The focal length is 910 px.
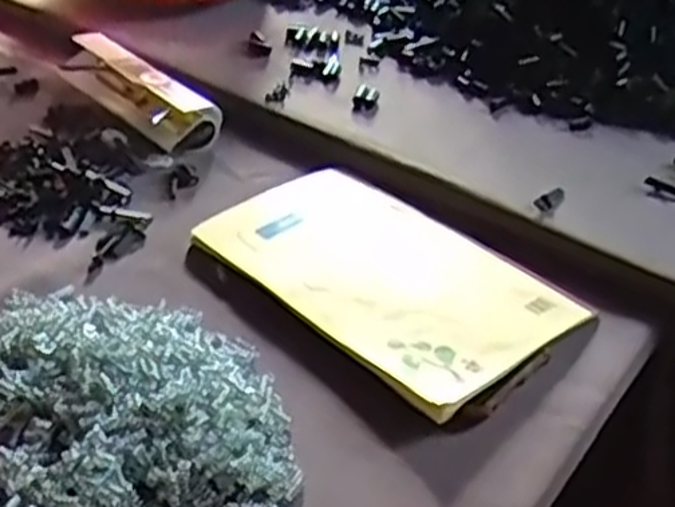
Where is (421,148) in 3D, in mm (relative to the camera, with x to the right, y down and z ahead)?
(60, -76, 659)

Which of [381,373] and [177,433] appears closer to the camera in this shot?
[177,433]

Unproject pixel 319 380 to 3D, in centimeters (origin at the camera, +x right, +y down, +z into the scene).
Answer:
(-1.0, 6.7, 48.4)

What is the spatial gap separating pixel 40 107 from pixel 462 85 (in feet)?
1.108

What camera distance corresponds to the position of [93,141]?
655mm

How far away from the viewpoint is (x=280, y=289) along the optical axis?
20.76 inches

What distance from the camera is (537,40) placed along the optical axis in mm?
749

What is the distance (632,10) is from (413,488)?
52.6cm

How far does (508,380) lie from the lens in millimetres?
485

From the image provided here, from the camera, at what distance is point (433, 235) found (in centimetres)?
60.1

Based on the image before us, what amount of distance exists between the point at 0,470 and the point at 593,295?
353 millimetres

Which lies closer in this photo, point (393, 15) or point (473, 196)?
point (473, 196)

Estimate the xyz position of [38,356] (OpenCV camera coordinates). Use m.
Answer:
(-0.154, 0.053, 0.461)

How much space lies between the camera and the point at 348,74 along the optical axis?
0.744 m

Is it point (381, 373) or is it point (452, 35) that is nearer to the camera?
point (381, 373)

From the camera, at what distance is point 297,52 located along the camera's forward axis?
30.72 inches

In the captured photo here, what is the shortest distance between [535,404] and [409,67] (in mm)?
374

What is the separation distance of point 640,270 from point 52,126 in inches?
16.92

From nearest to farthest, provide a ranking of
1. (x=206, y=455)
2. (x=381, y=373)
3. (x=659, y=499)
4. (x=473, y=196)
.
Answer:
1. (x=206, y=455)
2. (x=381, y=373)
3. (x=473, y=196)
4. (x=659, y=499)

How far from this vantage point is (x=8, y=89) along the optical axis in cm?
73.4

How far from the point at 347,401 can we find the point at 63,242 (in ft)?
0.717

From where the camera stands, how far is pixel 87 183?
0.610m

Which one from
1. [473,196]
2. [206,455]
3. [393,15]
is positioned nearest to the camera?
[206,455]
